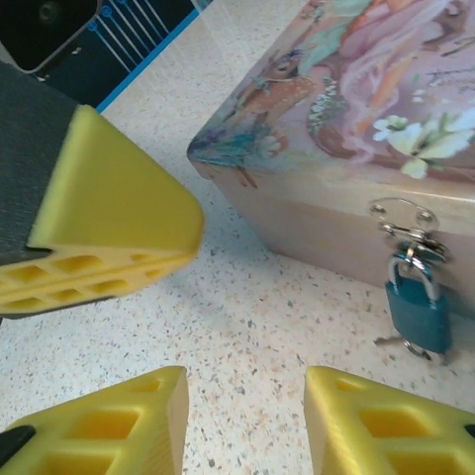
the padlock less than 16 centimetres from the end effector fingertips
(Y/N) Y
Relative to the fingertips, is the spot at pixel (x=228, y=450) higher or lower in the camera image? lower
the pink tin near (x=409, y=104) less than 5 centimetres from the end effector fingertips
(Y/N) N
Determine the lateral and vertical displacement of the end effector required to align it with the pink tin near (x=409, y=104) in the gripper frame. 6.0 centimetres to the right, then 5.5 centimetres up
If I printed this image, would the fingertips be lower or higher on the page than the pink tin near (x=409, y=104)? lower
